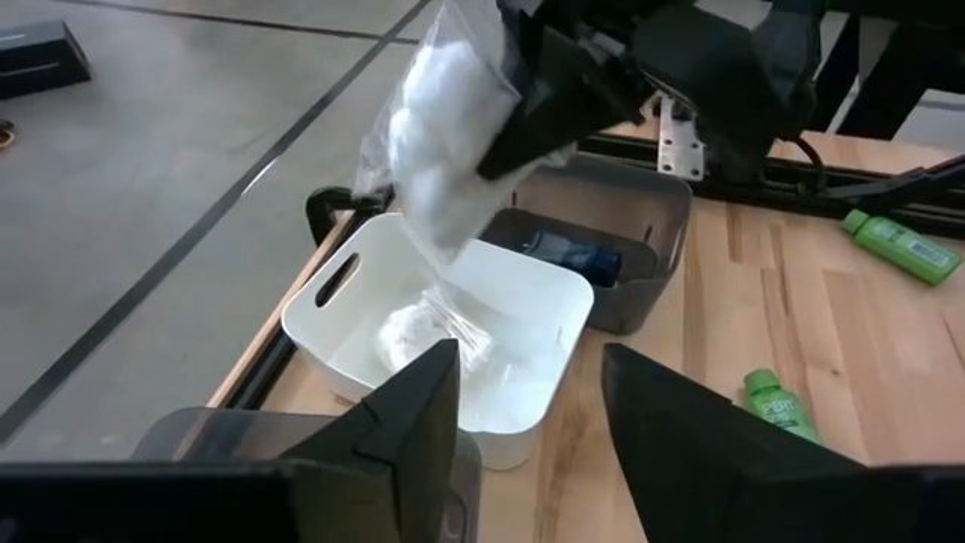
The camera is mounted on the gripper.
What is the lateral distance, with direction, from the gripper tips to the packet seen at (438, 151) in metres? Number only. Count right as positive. -0.034
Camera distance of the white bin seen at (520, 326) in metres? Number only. 0.371
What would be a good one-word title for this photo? Sorting
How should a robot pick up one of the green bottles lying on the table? Grip it gently around the middle.
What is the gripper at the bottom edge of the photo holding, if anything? It isn't holding anything; its two fingers are open.
